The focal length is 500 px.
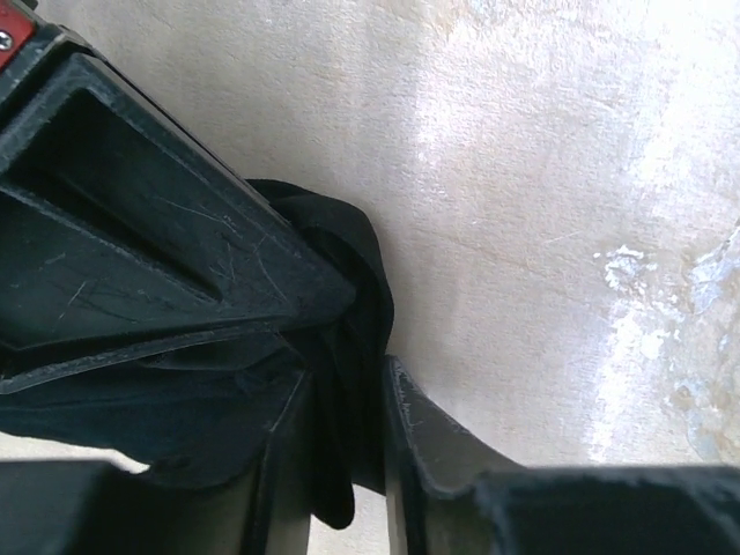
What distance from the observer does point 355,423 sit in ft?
0.47

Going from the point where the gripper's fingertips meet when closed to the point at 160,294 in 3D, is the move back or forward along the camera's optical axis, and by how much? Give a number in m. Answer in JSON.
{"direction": "back", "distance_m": 0.041}

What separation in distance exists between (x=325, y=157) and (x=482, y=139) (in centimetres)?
4.9

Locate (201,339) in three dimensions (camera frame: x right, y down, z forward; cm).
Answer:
(-3.9, 1.4, 11.5)

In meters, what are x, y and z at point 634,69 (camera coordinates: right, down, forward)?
(0.072, -0.057, 0.135)

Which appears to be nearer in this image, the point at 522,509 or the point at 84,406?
the point at 522,509

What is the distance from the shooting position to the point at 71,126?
0.09 m

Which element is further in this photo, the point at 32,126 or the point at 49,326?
the point at 49,326

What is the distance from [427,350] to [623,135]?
0.284ft

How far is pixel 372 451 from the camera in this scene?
0.485 feet

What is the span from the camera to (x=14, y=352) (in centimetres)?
10.1

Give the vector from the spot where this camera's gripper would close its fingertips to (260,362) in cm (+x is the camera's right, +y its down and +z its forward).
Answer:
(-2.9, 0.2, 0.9)

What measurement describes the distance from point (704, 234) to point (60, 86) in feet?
0.52

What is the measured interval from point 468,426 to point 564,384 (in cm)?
3.4

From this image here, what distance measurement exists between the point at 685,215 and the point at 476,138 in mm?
63

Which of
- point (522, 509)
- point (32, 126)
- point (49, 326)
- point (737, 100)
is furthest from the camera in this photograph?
point (737, 100)

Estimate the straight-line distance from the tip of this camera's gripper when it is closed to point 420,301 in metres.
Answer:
0.03

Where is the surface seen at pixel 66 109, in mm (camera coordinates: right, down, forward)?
(-49, -27, 81)

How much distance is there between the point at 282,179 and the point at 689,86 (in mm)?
120

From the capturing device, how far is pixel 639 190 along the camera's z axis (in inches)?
5.55

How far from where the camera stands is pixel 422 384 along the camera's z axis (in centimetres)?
16.7

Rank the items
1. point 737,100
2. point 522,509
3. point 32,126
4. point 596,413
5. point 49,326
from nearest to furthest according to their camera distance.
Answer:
point 522,509 < point 32,126 < point 49,326 < point 737,100 < point 596,413

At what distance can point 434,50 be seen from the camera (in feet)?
0.47

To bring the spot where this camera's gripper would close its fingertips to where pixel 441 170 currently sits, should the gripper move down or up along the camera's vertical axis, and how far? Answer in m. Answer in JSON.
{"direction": "up", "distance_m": 0.058}

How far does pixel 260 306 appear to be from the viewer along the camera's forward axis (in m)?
0.12

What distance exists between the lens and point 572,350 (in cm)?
15.4

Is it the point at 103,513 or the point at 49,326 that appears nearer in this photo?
the point at 103,513
